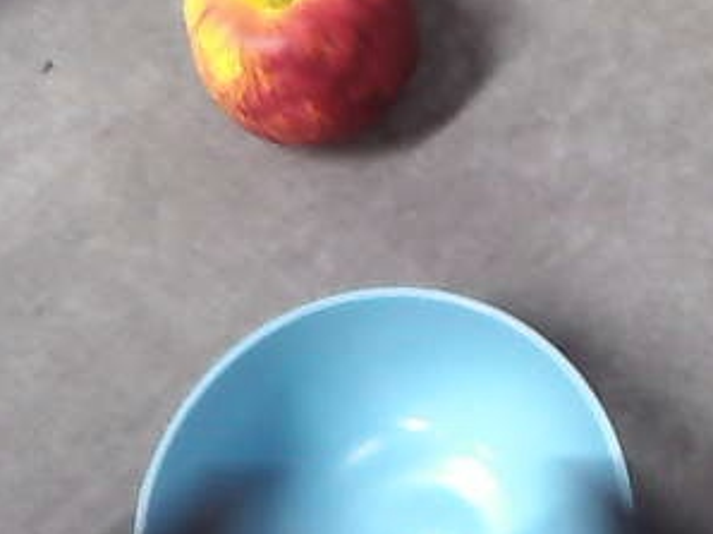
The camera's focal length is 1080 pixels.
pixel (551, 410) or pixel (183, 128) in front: Pixel (551, 410)
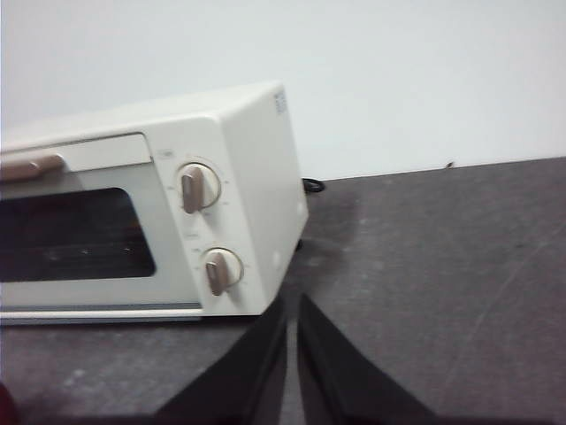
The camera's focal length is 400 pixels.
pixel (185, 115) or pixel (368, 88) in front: Pixel (185, 115)
